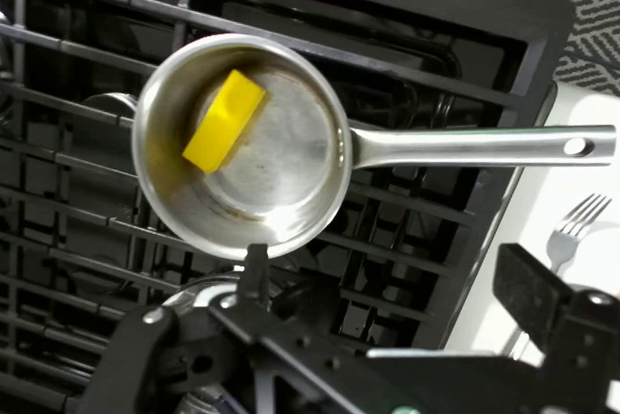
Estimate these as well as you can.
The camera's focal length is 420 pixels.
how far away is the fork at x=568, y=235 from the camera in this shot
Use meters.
0.410 m
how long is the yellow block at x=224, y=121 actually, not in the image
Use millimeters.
83 mm
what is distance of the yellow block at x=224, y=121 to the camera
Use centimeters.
33.6 cm
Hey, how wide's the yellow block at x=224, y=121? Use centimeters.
3.2 cm
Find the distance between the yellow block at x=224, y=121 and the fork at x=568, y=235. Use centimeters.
34.3 cm
